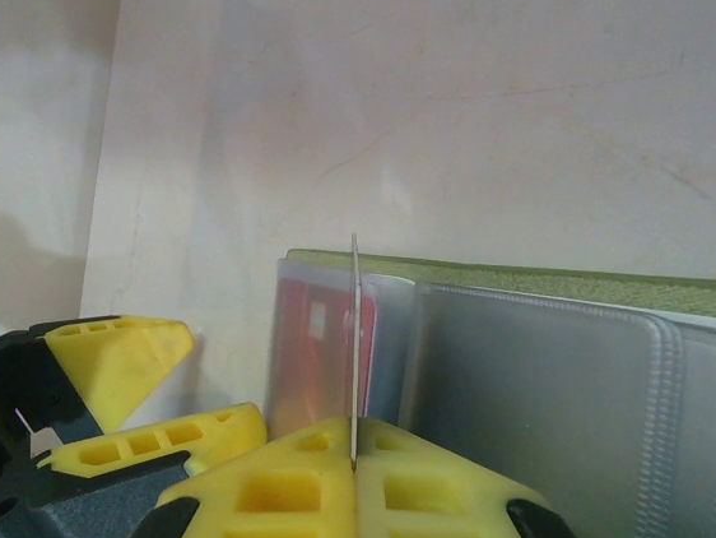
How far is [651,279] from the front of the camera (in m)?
0.089

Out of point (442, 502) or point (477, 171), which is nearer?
point (442, 502)

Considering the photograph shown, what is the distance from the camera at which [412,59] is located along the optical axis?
0.476ft

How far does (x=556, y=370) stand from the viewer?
0.096m

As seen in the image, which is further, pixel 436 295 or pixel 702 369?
pixel 436 295

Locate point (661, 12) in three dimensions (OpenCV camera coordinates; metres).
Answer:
(0.056, -0.047, 0.092)

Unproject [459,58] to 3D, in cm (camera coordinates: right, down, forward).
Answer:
(2.6, -5.5, 13.0)

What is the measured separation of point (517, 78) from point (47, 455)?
15.7 centimetres

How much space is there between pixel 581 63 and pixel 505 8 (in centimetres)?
2.8

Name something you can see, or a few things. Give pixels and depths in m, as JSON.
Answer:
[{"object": "credit card", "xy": [320, 356], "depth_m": 0.148}, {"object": "open card holder", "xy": [540, 281], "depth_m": 0.106}]

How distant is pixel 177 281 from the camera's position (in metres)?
0.293

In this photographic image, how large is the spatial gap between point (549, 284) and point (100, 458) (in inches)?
5.05

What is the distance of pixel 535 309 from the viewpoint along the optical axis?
0.334 feet

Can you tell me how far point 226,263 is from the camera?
0.238 m

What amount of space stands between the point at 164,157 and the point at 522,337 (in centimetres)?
30.1

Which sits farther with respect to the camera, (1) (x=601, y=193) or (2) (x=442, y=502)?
(1) (x=601, y=193)

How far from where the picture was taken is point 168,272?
30.8cm

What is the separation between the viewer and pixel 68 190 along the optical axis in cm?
56.4
